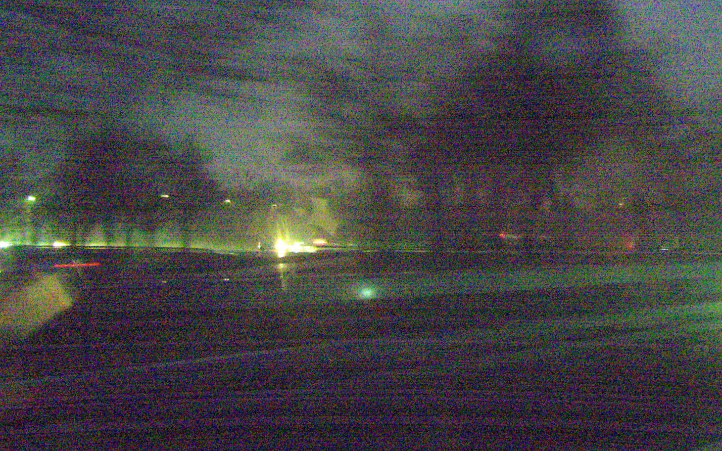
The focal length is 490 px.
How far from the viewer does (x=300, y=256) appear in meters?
23.6

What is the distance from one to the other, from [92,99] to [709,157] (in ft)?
57.8

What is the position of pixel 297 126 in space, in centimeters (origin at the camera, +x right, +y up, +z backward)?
(-221, 335, -1710)

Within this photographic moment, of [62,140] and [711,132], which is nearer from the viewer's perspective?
[62,140]

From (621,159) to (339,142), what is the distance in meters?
7.38

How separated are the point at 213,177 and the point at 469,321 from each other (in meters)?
31.7

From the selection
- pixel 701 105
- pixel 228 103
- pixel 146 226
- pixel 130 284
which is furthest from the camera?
pixel 146 226

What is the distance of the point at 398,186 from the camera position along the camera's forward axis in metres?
27.5

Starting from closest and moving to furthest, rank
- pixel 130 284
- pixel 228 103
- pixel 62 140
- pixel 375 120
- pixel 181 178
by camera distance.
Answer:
pixel 130 284 < pixel 62 140 < pixel 228 103 < pixel 375 120 < pixel 181 178

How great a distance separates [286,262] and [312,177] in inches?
230

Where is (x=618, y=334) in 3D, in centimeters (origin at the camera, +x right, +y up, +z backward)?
(238, -96, -446)

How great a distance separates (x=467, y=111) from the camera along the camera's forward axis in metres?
12.8

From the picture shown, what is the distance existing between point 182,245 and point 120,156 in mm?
47025

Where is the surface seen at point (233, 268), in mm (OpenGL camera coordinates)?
(-4810, -1578, -18544)

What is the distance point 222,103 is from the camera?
32.3ft

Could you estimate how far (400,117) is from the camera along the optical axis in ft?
44.4

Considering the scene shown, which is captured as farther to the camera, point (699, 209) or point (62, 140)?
point (699, 209)

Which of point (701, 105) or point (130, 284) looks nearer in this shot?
point (130, 284)

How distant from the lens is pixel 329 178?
1831cm

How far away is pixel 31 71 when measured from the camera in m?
7.09

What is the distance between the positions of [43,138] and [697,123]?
1765cm

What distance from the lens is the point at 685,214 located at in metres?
17.0

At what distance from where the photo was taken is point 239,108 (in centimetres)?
926
